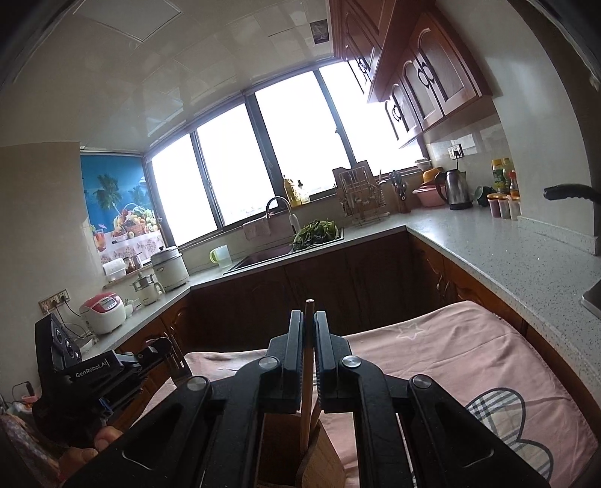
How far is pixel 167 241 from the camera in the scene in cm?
220.4

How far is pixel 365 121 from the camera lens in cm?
169.3

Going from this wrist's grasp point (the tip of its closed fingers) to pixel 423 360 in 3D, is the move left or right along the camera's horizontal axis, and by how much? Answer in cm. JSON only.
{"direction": "right", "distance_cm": 20.9}

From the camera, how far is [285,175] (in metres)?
1.928

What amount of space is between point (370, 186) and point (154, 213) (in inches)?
85.32

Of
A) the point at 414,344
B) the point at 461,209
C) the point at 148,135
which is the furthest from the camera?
the point at 148,135

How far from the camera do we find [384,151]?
68.02 inches

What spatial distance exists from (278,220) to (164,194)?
1442mm

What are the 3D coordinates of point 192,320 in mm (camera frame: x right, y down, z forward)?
(-767, 426, 1406)

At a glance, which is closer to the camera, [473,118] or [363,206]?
[473,118]

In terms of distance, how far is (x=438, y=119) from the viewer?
0.790 metres

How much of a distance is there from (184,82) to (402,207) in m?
1.904

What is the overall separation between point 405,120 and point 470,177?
545mm

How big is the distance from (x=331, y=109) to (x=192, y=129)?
4.529 ft

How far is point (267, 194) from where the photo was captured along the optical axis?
2.002m

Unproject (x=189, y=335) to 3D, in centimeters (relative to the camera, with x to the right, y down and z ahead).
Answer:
(-76.4, 51.1, 132.9)

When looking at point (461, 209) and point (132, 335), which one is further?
point (461, 209)

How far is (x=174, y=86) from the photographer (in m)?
1.199

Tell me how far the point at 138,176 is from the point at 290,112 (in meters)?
1.717

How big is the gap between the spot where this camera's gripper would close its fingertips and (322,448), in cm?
13.6

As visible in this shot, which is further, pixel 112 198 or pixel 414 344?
pixel 112 198

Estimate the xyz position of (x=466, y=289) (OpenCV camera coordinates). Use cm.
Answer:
(47.7, 9.4, 56.0)

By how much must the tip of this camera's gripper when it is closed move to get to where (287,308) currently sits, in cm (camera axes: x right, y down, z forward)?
(-10.8, 27.2, 126.1)

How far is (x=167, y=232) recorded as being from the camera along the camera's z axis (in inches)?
86.54

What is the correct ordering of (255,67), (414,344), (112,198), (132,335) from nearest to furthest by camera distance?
(414,344), (132,335), (255,67), (112,198)

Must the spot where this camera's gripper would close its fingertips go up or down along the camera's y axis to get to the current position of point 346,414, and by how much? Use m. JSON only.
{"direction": "down", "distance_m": 0.208}

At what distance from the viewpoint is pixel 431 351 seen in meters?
0.355
